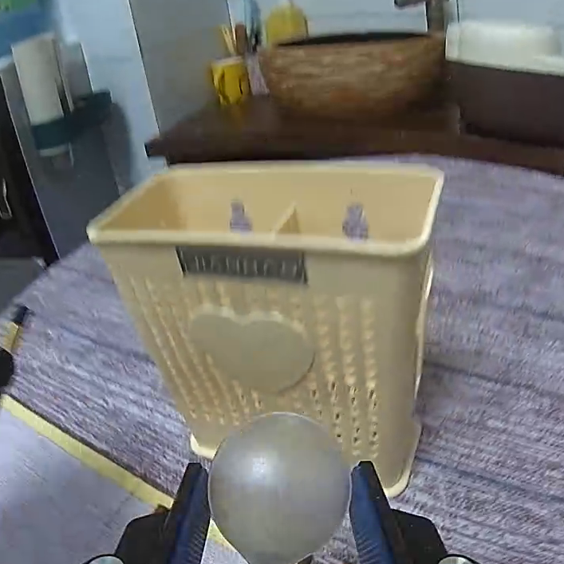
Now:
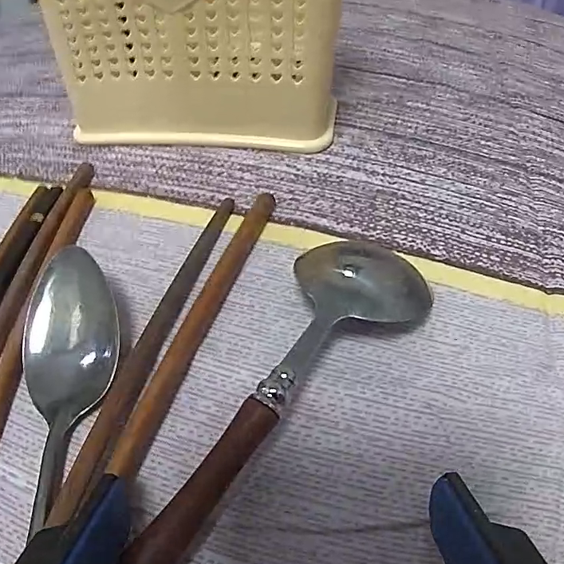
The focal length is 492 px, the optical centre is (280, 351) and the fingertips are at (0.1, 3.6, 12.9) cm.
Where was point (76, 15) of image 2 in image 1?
[180, 371]
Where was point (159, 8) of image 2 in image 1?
[251, 386]
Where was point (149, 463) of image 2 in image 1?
out of view
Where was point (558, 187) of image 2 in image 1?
out of view
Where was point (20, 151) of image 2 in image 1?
[145, 443]
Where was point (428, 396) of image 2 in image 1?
out of view
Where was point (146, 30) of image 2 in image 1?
[243, 397]
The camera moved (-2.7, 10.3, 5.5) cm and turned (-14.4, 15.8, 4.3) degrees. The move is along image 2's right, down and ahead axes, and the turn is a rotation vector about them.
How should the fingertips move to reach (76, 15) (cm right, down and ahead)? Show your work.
Match in image 1: (180, 371)
Lens distortion: too large to triangulate
Depth ≈ 16.1 cm
Right of the camera ≈ -8.8 cm
Down from the camera ≈ -14.5 cm
Offset = (right, down, depth) - fingertips = (-8.8, -14.5, 16.1) - (0.1, 3.6, 12.9) = (-8.9, -18.1, 3.2) cm
Would the fingertips close on that exact spot? no
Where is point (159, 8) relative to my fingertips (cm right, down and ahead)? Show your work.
Match in image 1: (251, 386)
Lens distortion: too large to triangulate
Depth ≈ 15.8 cm
Right of the camera ≈ -4.8 cm
Down from the camera ≈ -13.8 cm
Offset = (right, down, depth) - fingertips = (-4.8, -13.8, 15.8) - (0.1, 3.6, 12.9) = (-4.9, -17.4, 2.9) cm
Would the fingertips close on that exact spot? no
